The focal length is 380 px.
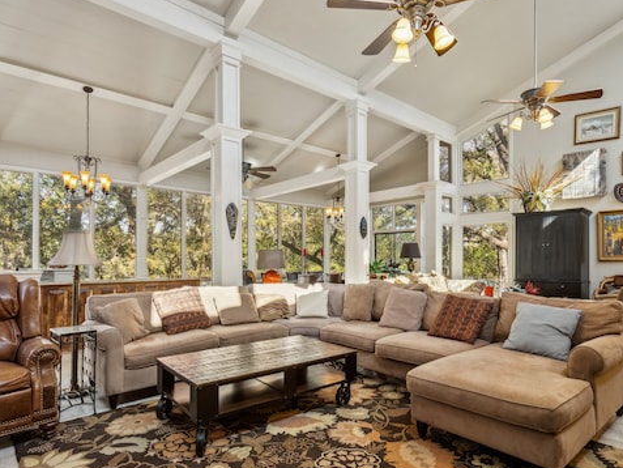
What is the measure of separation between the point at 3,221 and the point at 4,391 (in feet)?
15.5

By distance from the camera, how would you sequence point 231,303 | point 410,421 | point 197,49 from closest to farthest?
point 410,421 → point 231,303 → point 197,49

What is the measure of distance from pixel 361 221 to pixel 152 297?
141 inches

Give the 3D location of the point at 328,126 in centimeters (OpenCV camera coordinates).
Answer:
(36, -213, 775)

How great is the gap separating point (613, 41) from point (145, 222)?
9.03 metres

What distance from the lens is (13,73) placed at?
4910 mm

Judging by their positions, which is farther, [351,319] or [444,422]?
[351,319]

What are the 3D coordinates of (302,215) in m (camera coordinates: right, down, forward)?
(-0.22, -0.49, 10.39)

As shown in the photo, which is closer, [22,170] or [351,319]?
[351,319]

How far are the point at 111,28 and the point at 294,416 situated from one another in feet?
15.4

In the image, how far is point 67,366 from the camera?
4516 mm

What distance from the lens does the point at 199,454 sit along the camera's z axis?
2.35 m

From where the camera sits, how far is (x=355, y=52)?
19.3ft

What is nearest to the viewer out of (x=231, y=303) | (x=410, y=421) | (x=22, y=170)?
(x=410, y=421)

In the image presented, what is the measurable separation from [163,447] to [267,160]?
6.72 meters

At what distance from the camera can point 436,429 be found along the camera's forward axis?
2.60 m

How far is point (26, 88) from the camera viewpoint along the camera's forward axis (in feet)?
17.4

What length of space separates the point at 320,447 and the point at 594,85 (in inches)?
305

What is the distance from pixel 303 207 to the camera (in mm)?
10393

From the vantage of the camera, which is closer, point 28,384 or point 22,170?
point 28,384

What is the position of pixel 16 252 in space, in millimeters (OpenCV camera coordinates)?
(-4518, 305, 6174)

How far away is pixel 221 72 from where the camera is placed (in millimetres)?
4953

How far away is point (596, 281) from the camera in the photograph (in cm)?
653
